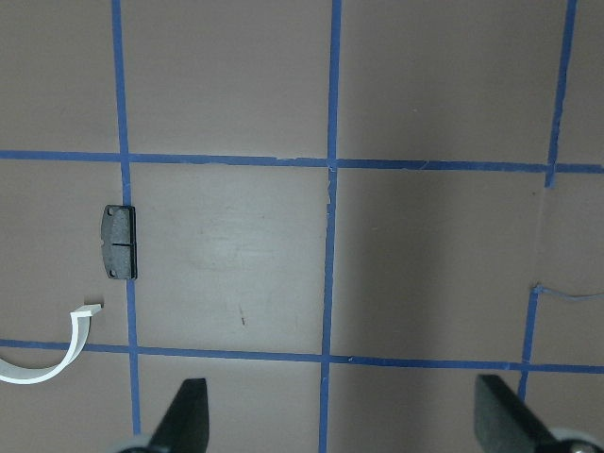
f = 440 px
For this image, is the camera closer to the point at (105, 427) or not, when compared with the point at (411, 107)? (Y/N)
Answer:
N
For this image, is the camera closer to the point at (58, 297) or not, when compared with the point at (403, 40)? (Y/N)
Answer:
N
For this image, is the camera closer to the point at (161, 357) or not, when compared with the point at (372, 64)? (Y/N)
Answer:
N
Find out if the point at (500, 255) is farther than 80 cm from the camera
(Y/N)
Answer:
N
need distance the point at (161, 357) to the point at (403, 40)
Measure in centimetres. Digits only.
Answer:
46.5
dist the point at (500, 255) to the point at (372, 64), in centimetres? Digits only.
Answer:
25.9
